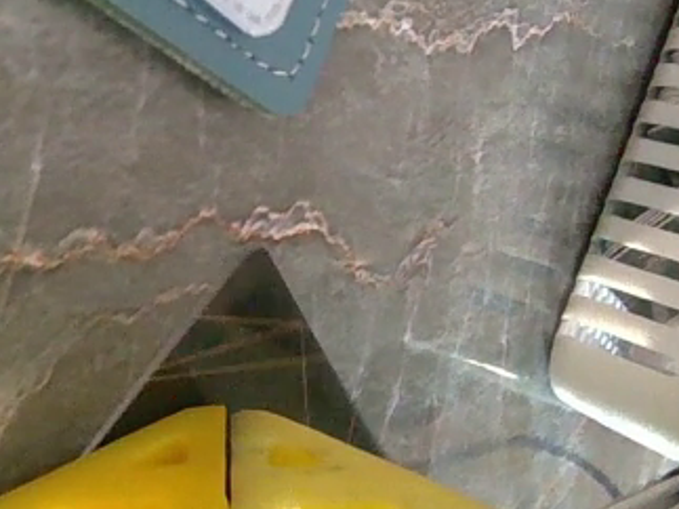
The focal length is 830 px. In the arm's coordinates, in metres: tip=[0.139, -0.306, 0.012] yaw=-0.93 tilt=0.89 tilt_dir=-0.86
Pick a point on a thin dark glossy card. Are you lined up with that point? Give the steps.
Thin dark glossy card: pixel (244, 333)
Where the gripper would land if lowered straight down: (216, 439)
Offset right in the image ~ 0.005 m
Offset up in the image ~ 0.012 m
Image right, in the arm's axes = (cos(yaw), sin(yaw)) = (cos(-0.93), sin(-0.93)) = (0.598, -0.802)
Image up, in the arm's axes = (-sin(yaw), cos(yaw)) = (0.802, 0.598)
Move = offset right * image right + offset up * image up = 0.005 * (0.598, -0.802) + 0.012 * (0.802, 0.598) = (0.013, 0.003) m
Goal = tip + move = (0.139, -0.306) + (0.013, 0.003) = (0.152, -0.303) m
Length of the move = sqrt(0.013**2 + 0.003**2) = 0.013 m
Lined up (within 0.02 m)? 0.013 < 0.02, so yes
